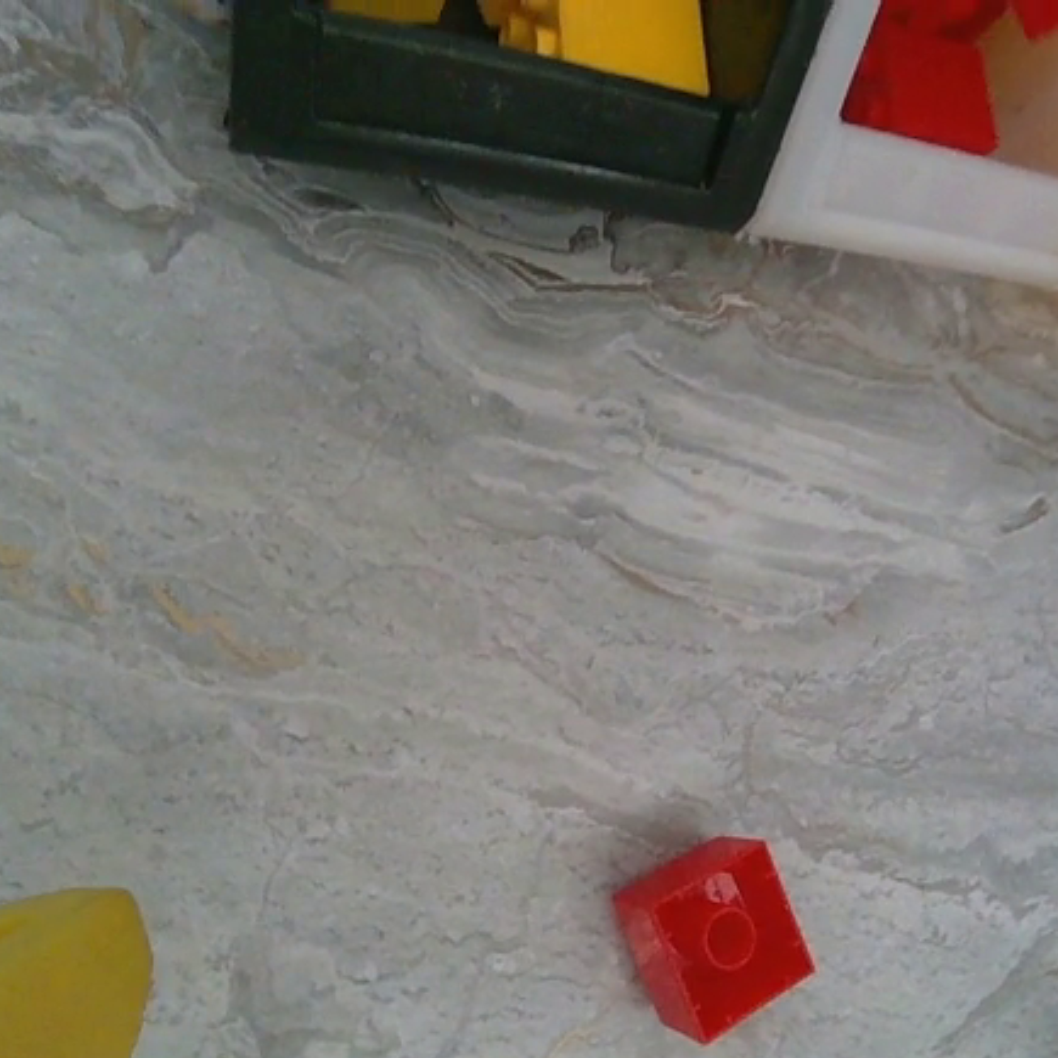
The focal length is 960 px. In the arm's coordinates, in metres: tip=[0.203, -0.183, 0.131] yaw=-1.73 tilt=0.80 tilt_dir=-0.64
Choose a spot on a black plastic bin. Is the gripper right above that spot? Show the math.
Black plastic bin: pixel (344, 91)
Where the gripper would land: (375, 878)
Error right in the picture ≈ -0.025 m
Error up in the picture ≈ 0.149 m
Picture right, in the arm's axes = (cos(yaw), sin(yaw)) = (cos(-1.73), sin(-1.73)) = (-0.159, -0.987)
Picture up, in the arm's axes = (-sin(yaw), cos(yaw)) = (0.987, -0.159)
Move = error right * picture right + error up * picture up = -0.025 * (-0.159, -0.987) + 0.149 * (0.987, -0.159) = (0.151, 0.001) m
Goal = tip + move = (0.203, -0.183) + (0.151, 0.001) = (0.354, -0.182) m
Distance to move = sqrt(0.151^2 + 0.001^2) = 0.151 m
Lined up (within 0.02 m)? 0.151 >= 0.02, so no
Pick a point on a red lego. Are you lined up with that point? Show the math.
Red lego: pixel (718, 947)
Where the gripper would land: (375, 878)
Error right in the picture ≈ 0.070 m
Error up in the picture ≈ -0.014 m
Picture right, in the arm's axes = (cos(yaw), sin(yaw)) = (cos(-1.73), sin(-1.73)) = (-0.159, -0.987)
Picture up, in the arm's axes = (-sin(yaw), cos(yaw)) = (0.987, -0.159)
Move = error right * picture right + error up * picture up = 0.070 * (-0.159, -0.987) + (-0.014) * (0.987, -0.159) = (-0.025, -0.067) m
Goal = tip + move = (0.203, -0.183) + (-0.025, -0.067) = (0.178, -0.250) m
Distance to move = sqrt((-0.025)^2 + (-0.067)^2) = 0.072 m
Lined up (within 0.02 m)? 0.072 >= 0.02, so no
